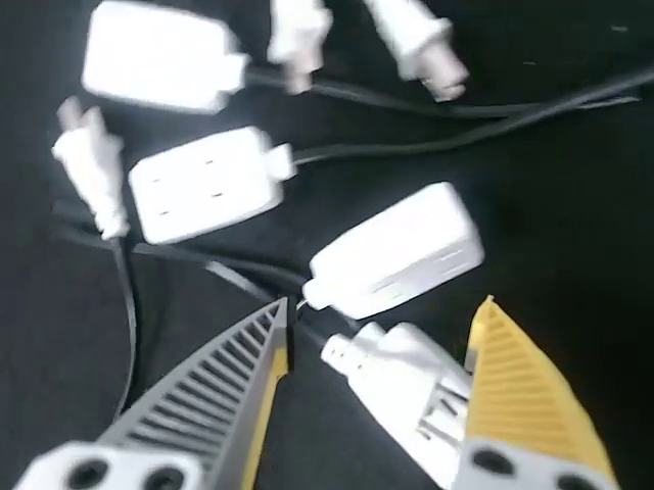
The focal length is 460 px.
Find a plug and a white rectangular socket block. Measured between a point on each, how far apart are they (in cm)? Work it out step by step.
Plug: at (87, 150), depth ~ 17.3 cm
White rectangular socket block: at (207, 184), depth ~ 16.4 cm
Offset across the image ~ 4.9 cm
Depth offset = 17.3 - 16.4 = 0.9 cm
Distance = sqrt(offset across the image**2 + depth offset**2) = sqrt(4.9**2 + 0.9**2) = 5.0 cm
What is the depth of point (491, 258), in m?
0.161
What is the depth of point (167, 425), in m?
0.083
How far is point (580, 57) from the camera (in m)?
0.151
